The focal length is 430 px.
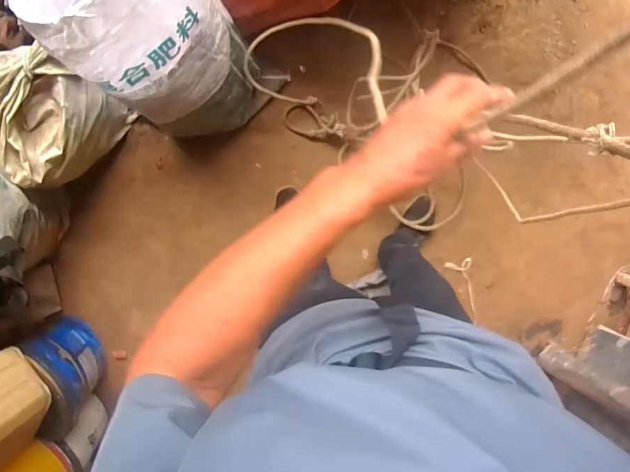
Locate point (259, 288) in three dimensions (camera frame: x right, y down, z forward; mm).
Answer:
(-43, 39, 326)

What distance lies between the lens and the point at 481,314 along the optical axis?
144.8 centimetres

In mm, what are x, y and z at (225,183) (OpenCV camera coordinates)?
(-286, -155, 1335)

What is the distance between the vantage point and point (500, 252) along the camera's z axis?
1.381m

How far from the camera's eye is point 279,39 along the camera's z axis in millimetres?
1188

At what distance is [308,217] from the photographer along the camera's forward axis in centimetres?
35.3

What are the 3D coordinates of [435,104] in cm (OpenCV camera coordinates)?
(10.4, -11.7, 36.2)

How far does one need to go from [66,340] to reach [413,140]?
1446 millimetres

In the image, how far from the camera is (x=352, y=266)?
1423 mm

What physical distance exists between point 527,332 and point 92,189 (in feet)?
5.308

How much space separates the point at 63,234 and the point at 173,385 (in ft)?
4.228

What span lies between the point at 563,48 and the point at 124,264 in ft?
5.325

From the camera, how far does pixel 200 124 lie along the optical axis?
3.991 feet

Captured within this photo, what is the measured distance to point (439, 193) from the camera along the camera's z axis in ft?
4.404

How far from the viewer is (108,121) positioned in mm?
1207

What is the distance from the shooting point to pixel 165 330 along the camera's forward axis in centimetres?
31.7

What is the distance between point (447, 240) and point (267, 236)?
1125mm
